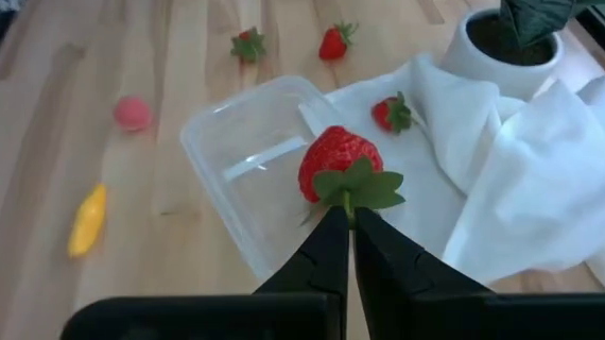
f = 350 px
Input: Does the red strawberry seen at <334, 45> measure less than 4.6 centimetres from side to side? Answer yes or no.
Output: Yes
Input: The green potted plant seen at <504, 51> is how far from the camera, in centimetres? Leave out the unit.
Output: 32.1
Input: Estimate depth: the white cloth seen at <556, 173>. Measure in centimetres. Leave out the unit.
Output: 25.7
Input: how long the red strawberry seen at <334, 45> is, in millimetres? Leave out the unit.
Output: 45
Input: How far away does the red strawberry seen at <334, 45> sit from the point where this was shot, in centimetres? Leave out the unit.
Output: 38.9
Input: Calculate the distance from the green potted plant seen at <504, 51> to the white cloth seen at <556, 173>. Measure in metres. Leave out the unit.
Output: 0.129
